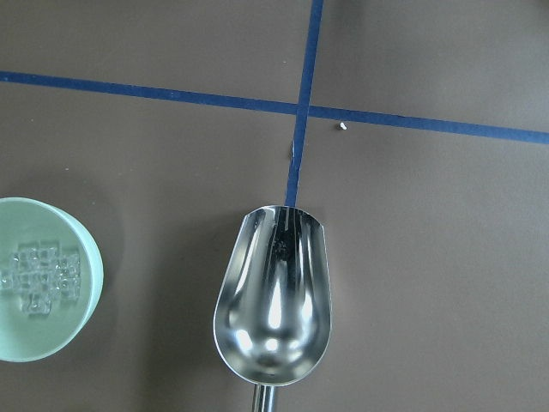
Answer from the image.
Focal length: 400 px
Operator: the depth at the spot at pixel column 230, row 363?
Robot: 32.2 cm.
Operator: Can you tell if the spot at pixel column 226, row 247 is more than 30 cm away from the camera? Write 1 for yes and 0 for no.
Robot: 1
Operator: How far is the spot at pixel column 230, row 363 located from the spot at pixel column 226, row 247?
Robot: 10.1 cm.
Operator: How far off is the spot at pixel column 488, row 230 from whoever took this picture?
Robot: 35.3 cm.
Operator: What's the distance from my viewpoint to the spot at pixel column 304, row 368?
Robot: 32.1 cm.
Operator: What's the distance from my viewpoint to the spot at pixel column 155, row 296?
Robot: 37.3 cm.
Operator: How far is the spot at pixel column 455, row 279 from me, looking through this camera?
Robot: 35.5 cm.
